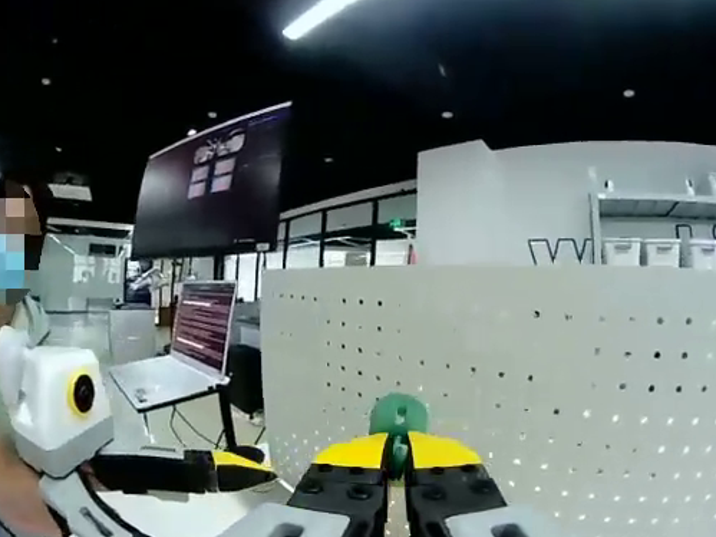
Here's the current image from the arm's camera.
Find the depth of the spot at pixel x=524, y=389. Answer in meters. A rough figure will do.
0.20 meters from the camera.
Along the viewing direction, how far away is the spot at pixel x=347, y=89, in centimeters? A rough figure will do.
Estimated at 231 centimeters.
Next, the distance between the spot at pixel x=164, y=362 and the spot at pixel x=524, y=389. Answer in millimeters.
They're about 921 millimeters apart.
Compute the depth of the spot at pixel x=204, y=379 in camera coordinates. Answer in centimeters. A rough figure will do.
I'd estimate 65 centimeters.
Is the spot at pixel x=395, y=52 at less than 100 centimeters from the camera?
No.
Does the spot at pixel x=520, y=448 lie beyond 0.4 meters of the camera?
No.
